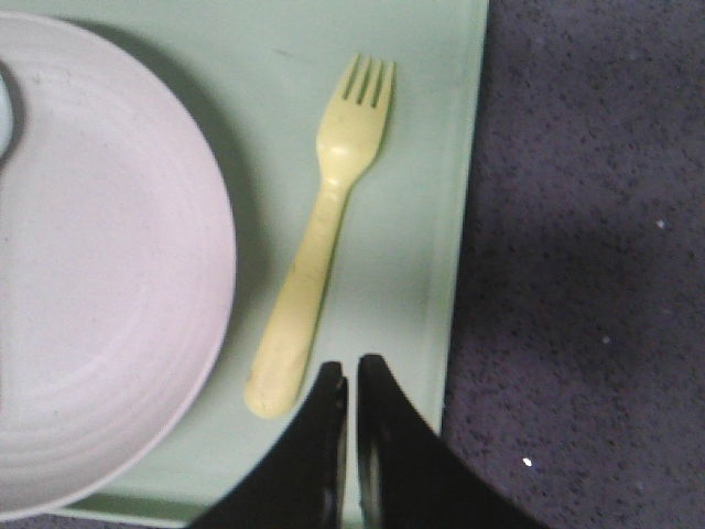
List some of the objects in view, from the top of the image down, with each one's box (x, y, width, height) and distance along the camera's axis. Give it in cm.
- green tray: [0, 0, 488, 527], 23.4 cm
- yellow plastic fork: [245, 55, 149, 363], 22.8 cm

